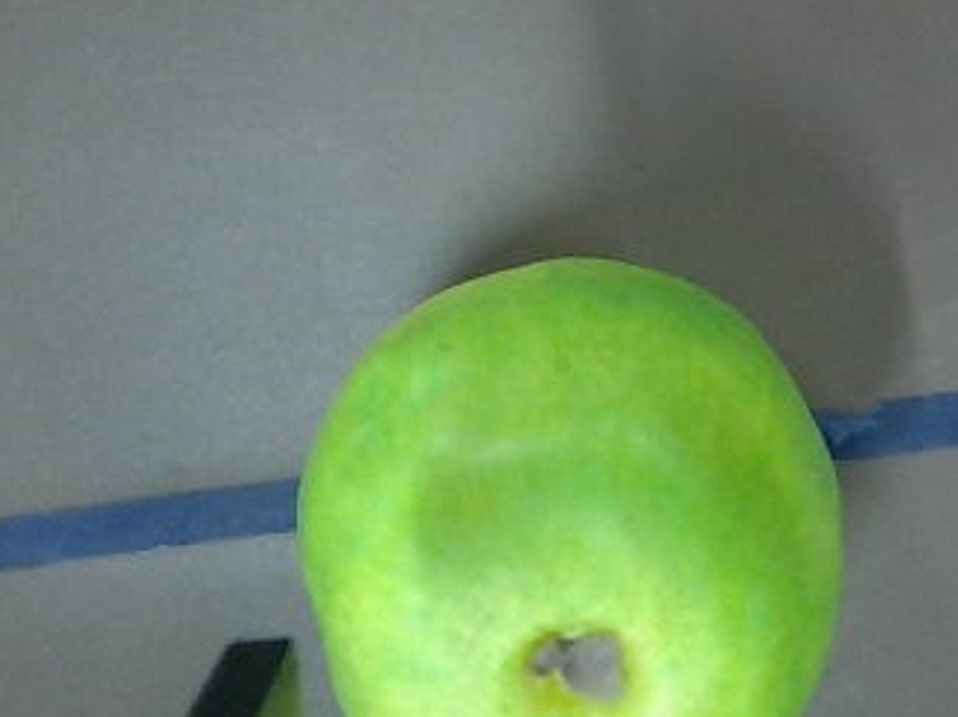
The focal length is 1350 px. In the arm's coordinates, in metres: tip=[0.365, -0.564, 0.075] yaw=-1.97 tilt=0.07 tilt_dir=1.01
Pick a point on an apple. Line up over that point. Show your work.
Apple: at (572, 546)
Spot straight below the gripper: (703, 634)
Offset right in the image: about -0.016 m
Offset up in the image: about 0.012 m
Image right, in the arm's axes = (cos(yaw), sin(yaw)) = (cos(-1.97), sin(-1.97)) = (-0.389, -0.921)
Image up, in the arm's axes = (-sin(yaw), cos(yaw)) = (0.921, -0.389)
Move = offset right * image right + offset up * image up = -0.016 * (-0.389, -0.921) + 0.012 * (0.921, -0.389) = (0.017, 0.010) m
Goal = tip + move = (0.365, -0.564) + (0.017, 0.010) = (0.382, -0.554) m
Distance to move = sqrt(0.017^2 + 0.010^2) = 0.01972 m
Lined up to begin with (within 0.02 m)? 0.01972 < 0.02, so yes
